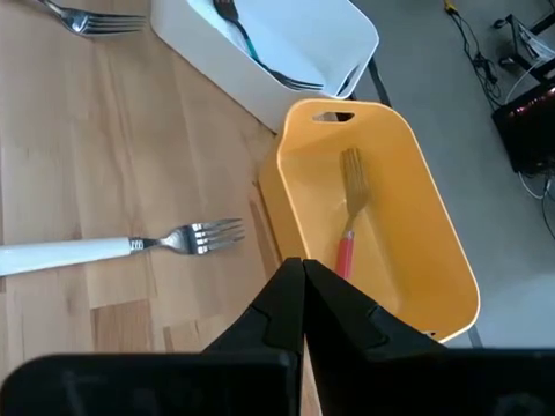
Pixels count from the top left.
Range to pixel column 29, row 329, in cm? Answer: 21.8 centimetres
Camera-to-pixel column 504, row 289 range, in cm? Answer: 195.7 centimetres
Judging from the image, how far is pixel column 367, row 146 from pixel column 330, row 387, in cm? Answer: 32.5 centimetres
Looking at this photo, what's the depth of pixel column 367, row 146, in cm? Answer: 37.5 centimetres
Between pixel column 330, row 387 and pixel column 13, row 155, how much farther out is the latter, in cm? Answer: 17.3 centimetres
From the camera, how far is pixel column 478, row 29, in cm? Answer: 306.0 centimetres
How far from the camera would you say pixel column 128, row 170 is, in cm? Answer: 28.6 centimetres
